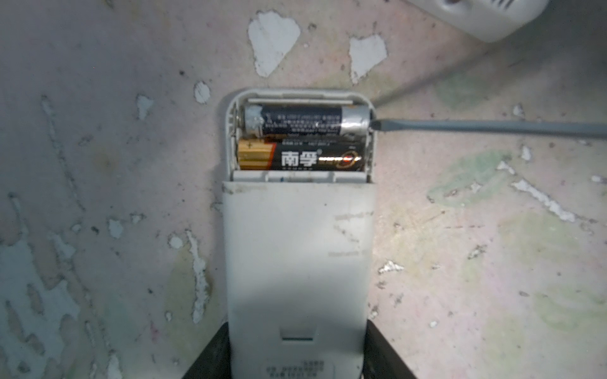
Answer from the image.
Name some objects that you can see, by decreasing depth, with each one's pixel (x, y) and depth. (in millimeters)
- AA battery: [264, 120], 72 mm
- AA battery: [289, 154], 72 mm
- white plastic device: [488, 21], 72 mm

